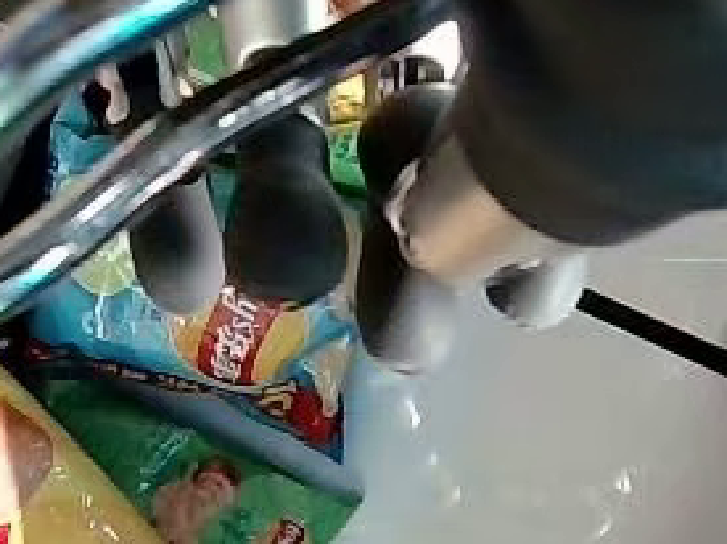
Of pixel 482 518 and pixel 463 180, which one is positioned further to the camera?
pixel 482 518

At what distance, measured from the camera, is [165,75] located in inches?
4.92

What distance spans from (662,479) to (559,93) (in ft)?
1.356

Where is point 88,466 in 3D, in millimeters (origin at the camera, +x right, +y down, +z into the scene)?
(-115, 81, 334)

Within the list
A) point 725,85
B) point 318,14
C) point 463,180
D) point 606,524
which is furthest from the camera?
point 606,524

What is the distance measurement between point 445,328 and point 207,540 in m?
0.314

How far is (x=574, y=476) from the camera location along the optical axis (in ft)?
1.464

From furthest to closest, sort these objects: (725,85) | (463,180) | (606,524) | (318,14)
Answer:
(606,524) > (318,14) > (463,180) > (725,85)

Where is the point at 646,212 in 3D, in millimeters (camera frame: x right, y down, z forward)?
(25, -5, 77)

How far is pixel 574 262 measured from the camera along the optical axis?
125 millimetres

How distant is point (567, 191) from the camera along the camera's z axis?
79 millimetres

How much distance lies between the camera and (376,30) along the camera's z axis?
106mm

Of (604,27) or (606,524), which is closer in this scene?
(604,27)

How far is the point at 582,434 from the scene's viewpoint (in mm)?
447

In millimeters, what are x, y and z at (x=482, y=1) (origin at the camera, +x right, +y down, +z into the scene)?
(9, -22, 69)

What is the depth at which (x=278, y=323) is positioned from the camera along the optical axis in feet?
1.310

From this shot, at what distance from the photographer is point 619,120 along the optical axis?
0.221 feet

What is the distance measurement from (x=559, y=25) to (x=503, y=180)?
0.023 metres

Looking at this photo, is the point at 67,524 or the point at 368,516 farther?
the point at 368,516

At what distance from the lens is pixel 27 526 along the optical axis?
30.1 centimetres

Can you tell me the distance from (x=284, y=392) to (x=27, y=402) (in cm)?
13.4

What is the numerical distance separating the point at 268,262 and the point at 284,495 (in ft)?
1.066

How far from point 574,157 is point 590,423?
0.397 metres
